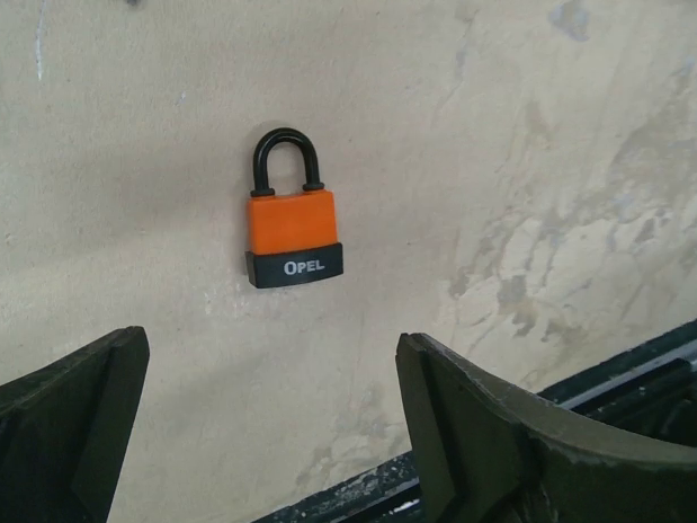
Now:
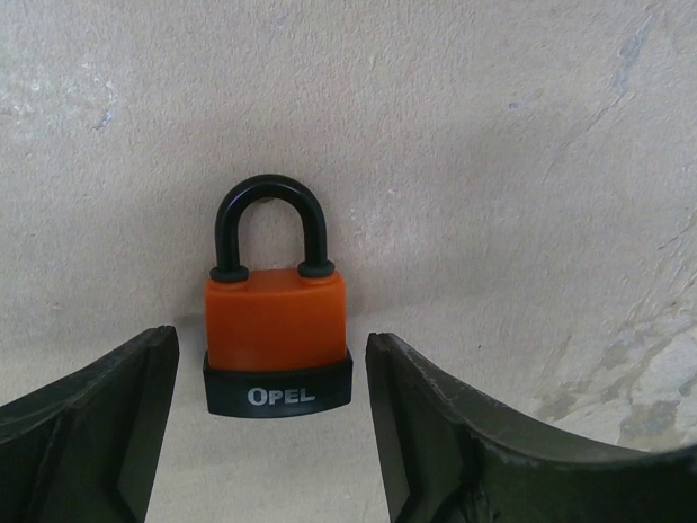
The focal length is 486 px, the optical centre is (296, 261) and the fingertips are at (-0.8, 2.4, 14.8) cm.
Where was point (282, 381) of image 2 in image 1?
[304, 256]
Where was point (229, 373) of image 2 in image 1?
[269, 255]
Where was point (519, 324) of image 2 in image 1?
[429, 226]
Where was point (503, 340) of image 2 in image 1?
[422, 238]
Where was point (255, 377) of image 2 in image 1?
[287, 255]
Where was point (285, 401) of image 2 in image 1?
[307, 270]
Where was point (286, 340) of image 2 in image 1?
[306, 226]
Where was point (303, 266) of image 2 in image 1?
[306, 185]
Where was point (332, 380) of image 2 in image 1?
[334, 255]
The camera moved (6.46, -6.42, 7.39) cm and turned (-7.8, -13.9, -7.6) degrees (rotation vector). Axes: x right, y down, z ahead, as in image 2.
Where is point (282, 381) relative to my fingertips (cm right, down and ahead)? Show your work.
Same point in image 1: (304, 256)
Lens distortion: small
With the camera's turn undone = (304, 256) rotated by (7.8, 13.9, 7.6) degrees = (431, 197)
Parallax in y = 197 − 381 = -184 px
Pixels from centre = 197 − 261 = -64 px
Depth = (focal length × move down − pixels from centre × move ahead) / parallax = (486 × (-6.42) − (-64) × 7.39) / (-184) = (-3120.12 − (-472.96)) / (-184) = -2647.16 / (-184) = 14.4 cm
Right of the camera = (x − centre x) × depth / focal length = (282 − 296) × 14.4 / 486 = -0.4 cm
Down from the camera = (y − centre y) × depth / focal length = (381 − 261) × 14.4 / 486 = 3.6 cm
Offset = (right, down, depth) − fingertips = (-0.4, 3.6, 14.4) − (-0.8, 2.4, 14.8) = (0.4, 1.2, -0.4) cm
If I closed now, would that point be between the fingertips? yes
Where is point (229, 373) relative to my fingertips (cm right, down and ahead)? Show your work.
Same point in image 1: (269, 255)
Lens distortion: small
With the camera's turn undone = (269, 255) rotated by (7.8, 13.9, 7.6) degrees = (394, 192)
Parallax in y = 192 − 373 = -181 px
Pixels from centre = 192 − 261 = -69 px
Depth = (focal length × move down − pixels from centre × move ahead) / parallax = (486 × (-6.42) − (-69) × 7.39) / (-181) = (-3120.12 − (-509.91)) / (-181) = -2610.21 / (-181) = 14.4 cm
Right of the camera = (x − centre x) × depth / focal length = (229 − 296) × 14.4 / 486 = -2.0 cm
Down from the camera = (y − centre y) × depth / focal length = (373 − 261) × 14.4 / 486 = 3.3 cm
Offset = (right, down, depth) − fingertips = (-2.0, 3.3, 14.4) − (-0.8, 2.4, 14.8) = (-1.2, 0.9, -0.4) cm
If I closed now, would that point be between the fingertips? yes
